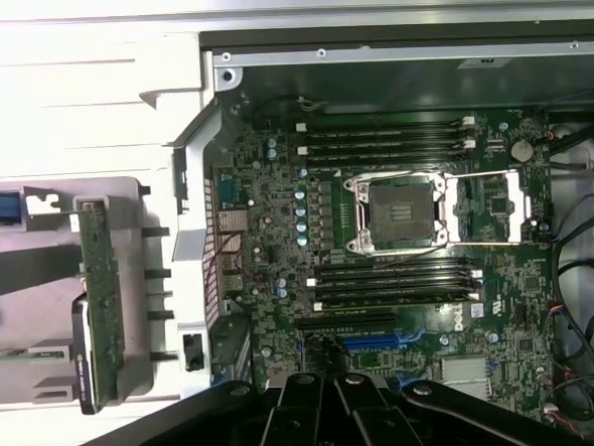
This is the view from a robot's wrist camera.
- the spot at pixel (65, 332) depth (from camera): 37.0 cm
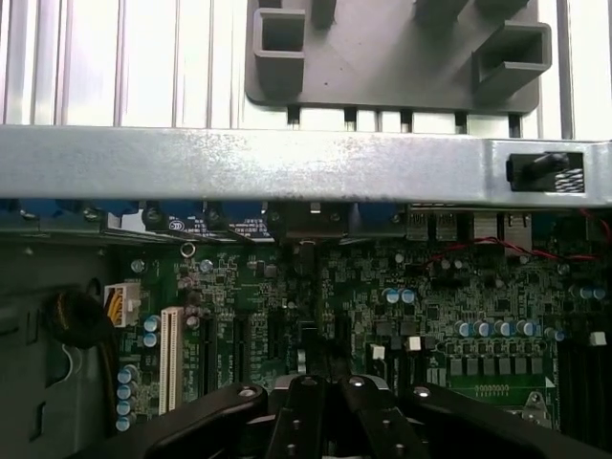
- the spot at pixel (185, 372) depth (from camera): 22.6 cm
